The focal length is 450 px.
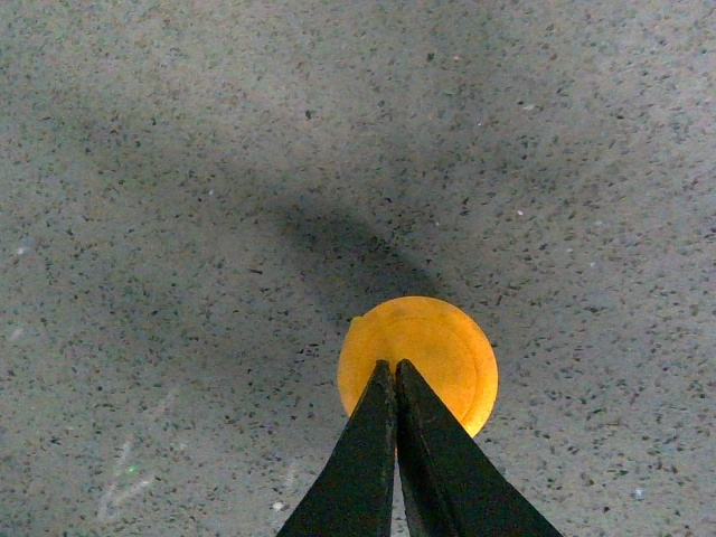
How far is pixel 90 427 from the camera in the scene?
18.9 centimetres

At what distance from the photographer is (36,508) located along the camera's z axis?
0.189 metres

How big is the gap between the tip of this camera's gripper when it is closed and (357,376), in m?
0.011

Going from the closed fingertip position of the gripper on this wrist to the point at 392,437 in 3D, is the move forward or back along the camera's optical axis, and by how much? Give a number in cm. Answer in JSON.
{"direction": "back", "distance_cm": 2.4}

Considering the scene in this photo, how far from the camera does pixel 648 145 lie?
0.175m

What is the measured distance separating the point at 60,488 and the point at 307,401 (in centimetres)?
11.4

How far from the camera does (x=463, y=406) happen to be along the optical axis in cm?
10.3

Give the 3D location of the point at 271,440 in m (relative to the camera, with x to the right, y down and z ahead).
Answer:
(-0.035, 0.068, 0.181)

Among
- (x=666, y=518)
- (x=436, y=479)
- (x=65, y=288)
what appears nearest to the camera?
(x=436, y=479)

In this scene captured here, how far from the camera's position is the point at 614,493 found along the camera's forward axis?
6.50 inches

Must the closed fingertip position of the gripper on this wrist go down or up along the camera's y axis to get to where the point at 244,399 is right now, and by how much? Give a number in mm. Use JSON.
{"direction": "down", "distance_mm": 30}

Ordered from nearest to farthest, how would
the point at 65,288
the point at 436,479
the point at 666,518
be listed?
the point at 436,479 → the point at 666,518 → the point at 65,288

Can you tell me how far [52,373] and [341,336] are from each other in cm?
12.9

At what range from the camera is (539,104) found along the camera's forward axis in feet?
0.593

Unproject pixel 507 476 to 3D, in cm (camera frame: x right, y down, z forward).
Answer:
(5.7, 7.8, 17.0)

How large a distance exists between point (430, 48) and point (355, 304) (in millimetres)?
113

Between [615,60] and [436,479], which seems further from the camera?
[615,60]

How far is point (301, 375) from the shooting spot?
7.14 inches

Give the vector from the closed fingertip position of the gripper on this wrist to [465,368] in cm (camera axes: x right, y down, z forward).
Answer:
(1.7, 0.0, 0.3)

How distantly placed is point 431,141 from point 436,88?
0.023 meters

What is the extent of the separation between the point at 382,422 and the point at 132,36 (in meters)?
0.212

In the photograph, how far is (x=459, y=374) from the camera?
104 millimetres

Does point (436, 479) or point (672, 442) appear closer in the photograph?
point (436, 479)

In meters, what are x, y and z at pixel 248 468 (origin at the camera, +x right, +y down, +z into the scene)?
(-0.045, 0.079, 0.181)

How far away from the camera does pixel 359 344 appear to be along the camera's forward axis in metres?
0.109

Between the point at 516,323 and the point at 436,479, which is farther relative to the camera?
the point at 516,323

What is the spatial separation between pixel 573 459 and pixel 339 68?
18.4 centimetres
